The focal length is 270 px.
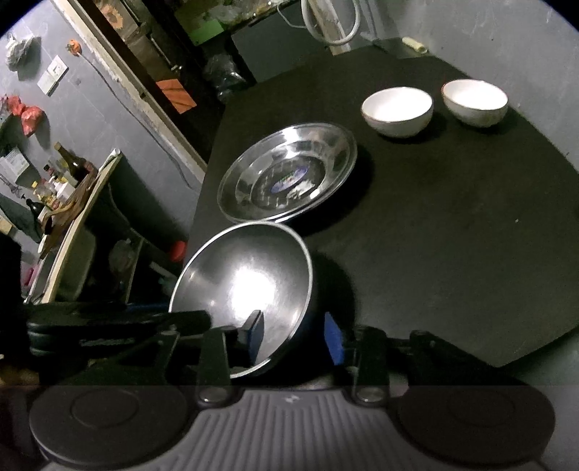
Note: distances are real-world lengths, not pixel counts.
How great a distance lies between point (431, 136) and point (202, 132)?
177.4 centimetres

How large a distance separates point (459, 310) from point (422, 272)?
0.042m

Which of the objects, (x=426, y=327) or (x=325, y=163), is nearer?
(x=426, y=327)

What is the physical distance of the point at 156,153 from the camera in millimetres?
959

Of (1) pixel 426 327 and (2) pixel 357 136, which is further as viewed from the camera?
(2) pixel 357 136

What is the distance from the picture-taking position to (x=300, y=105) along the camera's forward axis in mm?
425

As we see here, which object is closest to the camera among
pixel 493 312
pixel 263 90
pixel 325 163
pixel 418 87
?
pixel 493 312

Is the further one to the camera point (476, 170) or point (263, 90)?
point (263, 90)

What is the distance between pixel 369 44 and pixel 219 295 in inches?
35.14

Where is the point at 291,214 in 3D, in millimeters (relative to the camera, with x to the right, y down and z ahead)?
(-2, -34, 239)

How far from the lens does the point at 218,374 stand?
64mm

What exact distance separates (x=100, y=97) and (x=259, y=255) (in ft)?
3.445

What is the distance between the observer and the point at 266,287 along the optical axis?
0.655ft

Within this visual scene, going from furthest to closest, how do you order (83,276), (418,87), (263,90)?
(83,276) > (263,90) > (418,87)

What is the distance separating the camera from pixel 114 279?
1.031 meters

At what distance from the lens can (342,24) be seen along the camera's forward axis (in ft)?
2.057

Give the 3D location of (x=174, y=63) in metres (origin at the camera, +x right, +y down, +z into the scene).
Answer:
(-0.734, -1.161, 1.241)

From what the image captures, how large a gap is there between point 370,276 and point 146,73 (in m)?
1.131

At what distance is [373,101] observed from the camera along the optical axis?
11.26 inches

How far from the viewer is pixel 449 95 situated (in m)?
0.246

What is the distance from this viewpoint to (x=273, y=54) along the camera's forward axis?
1.000 meters

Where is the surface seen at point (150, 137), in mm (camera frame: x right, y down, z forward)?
(-574, -459, 896)

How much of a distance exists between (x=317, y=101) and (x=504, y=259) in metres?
0.381
